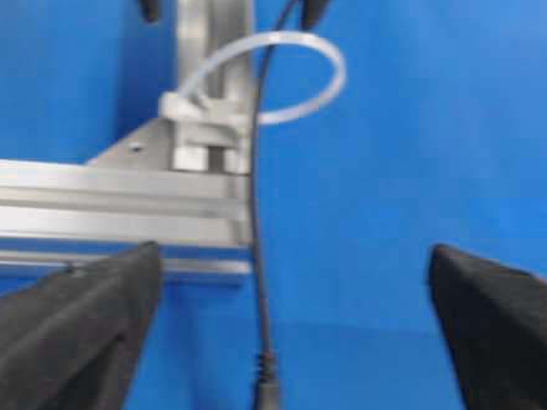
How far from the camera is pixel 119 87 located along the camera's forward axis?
0.33 metres

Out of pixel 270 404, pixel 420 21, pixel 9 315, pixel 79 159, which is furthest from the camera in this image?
pixel 420 21

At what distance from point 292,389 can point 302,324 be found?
0.03 m

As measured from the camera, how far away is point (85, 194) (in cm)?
26.6

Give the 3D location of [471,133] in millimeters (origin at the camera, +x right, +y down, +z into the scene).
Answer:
(86, -31, 349)

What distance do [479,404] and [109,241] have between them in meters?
0.15

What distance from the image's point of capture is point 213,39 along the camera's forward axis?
0.32 m

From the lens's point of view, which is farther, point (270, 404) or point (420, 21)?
point (420, 21)

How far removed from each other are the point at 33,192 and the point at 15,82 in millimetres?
78

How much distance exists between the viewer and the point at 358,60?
36.1 cm

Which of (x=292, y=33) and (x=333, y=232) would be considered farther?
(x=333, y=232)

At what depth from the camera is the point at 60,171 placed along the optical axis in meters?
0.27

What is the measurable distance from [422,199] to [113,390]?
0.21 m

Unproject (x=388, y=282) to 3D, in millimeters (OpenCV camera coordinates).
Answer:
(43, 29, 299)

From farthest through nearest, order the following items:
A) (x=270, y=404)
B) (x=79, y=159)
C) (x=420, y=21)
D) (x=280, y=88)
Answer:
1. (x=420, y=21)
2. (x=280, y=88)
3. (x=79, y=159)
4. (x=270, y=404)

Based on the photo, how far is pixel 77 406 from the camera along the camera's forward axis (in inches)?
4.92

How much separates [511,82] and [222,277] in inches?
7.00

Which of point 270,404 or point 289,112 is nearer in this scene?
point 270,404

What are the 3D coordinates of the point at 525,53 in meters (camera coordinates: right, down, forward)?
(0.121, -0.073, 0.385)

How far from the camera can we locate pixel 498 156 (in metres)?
0.34

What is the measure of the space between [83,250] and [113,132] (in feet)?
0.23

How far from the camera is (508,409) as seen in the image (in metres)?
0.12

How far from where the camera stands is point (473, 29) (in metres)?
0.39
